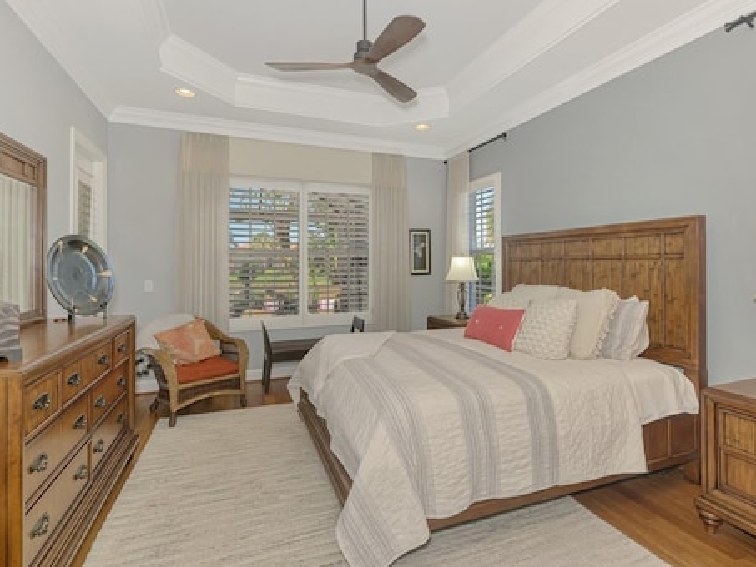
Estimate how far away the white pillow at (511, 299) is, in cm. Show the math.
Edge pixels: (488, 300), (529, 303)
Physical span ~ 36.0 cm
Span in the image = sqrt((529 - 488)**2 + (303 - 300)**2) = 41 px
Focal length ~ 430 px
Distance = focal length * physical span / span in the image = 430 * 36.0 / 41 = 377.6 cm
